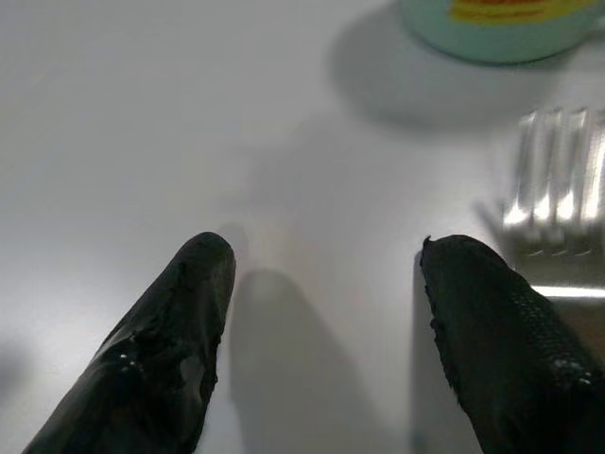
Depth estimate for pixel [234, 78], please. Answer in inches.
Approximately 6.0 inches
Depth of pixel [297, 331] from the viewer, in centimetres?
Approximately 10.0 centimetres
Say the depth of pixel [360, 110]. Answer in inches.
Approximately 5.3 inches
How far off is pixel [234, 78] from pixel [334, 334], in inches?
Approximately 4.2 inches
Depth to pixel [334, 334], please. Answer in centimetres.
Approximately 9.9 centimetres
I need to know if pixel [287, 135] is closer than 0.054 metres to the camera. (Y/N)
N
